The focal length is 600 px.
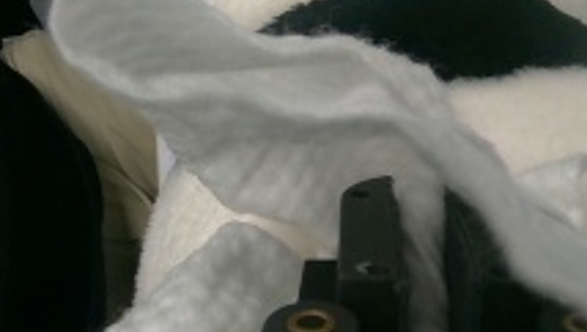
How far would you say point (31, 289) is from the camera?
319 mm

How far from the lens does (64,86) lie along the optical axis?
39.8 centimetres

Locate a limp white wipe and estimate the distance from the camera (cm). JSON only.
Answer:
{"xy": [322, 94], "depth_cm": 10.6}

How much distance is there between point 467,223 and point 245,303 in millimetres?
36

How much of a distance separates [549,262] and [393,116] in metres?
0.036

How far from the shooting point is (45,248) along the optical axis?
33.4cm

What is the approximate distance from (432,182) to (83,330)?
292 mm

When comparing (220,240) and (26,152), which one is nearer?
(220,240)

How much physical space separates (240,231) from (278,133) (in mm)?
19

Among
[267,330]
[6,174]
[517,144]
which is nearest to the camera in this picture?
[267,330]

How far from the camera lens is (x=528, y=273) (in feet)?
0.238

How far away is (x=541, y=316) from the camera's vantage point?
69 mm

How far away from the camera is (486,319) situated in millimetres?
72

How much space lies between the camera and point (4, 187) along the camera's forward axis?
0.329 meters

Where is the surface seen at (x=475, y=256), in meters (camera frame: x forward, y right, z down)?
(0.077, 0.024, 0.012)

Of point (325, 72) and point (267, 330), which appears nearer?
point (267, 330)

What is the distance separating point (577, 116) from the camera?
0.111m

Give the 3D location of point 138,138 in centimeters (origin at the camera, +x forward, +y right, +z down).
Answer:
(38.6, -9.6, -1.7)
